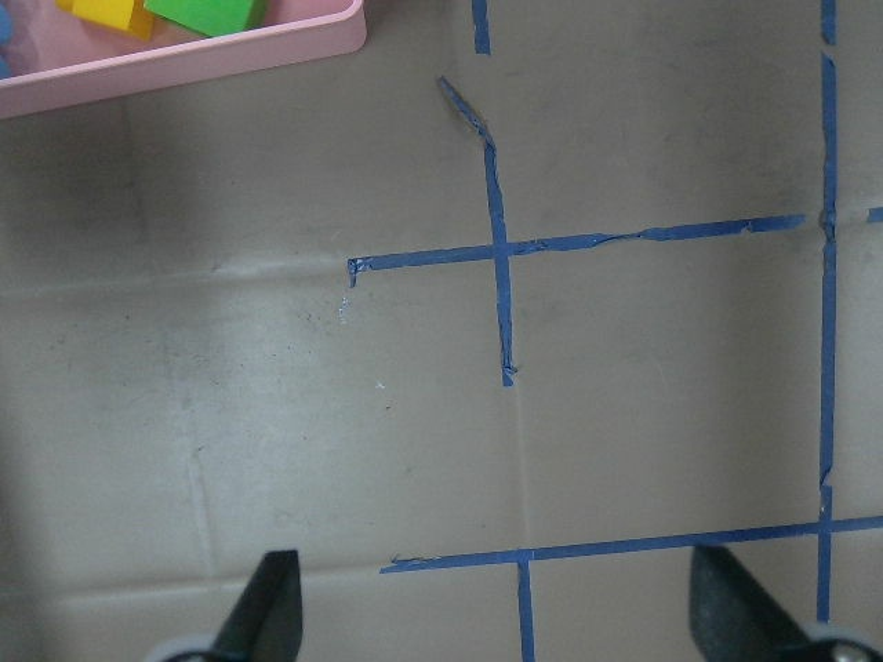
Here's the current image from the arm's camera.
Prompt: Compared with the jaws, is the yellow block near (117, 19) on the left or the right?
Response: Left

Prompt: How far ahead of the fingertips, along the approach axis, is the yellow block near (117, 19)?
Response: Approx. 27.7 cm

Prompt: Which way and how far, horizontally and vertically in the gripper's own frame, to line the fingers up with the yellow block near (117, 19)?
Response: Left 22.3 cm, up 22.9 cm

